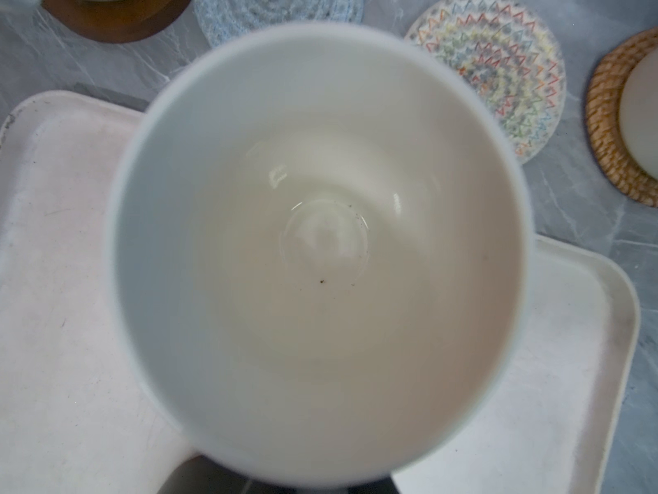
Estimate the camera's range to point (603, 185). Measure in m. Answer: 0.18 m
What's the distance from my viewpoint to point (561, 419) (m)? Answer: 0.17 m
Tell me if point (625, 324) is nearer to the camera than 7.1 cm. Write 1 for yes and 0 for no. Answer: 0
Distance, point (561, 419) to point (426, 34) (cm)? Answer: 24 cm
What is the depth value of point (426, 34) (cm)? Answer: 17 cm
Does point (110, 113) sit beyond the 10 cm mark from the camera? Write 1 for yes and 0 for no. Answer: 1
